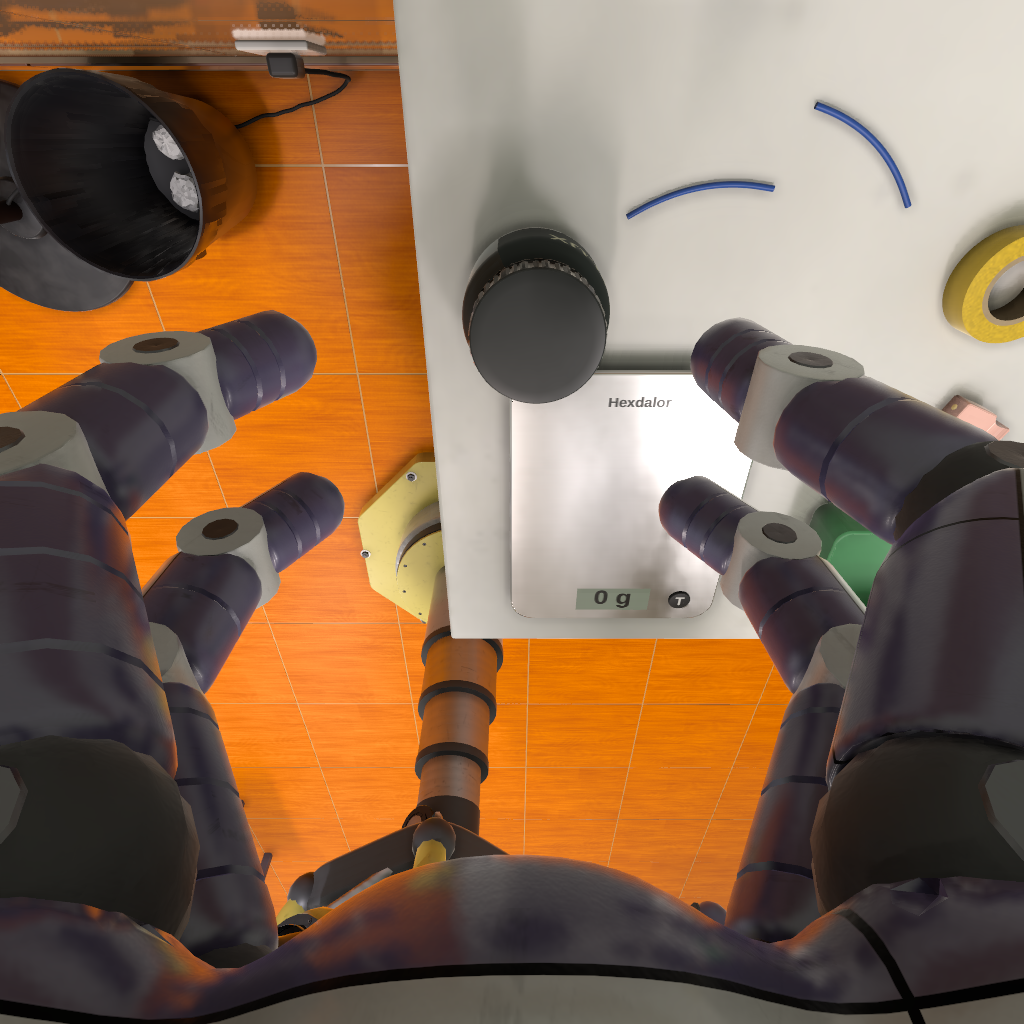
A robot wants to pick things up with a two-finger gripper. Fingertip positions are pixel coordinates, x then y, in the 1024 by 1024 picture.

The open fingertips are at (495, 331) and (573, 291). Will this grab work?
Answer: No

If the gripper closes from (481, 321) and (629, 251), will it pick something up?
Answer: No

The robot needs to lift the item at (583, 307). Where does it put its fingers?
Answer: [[454, 323], [620, 301]]

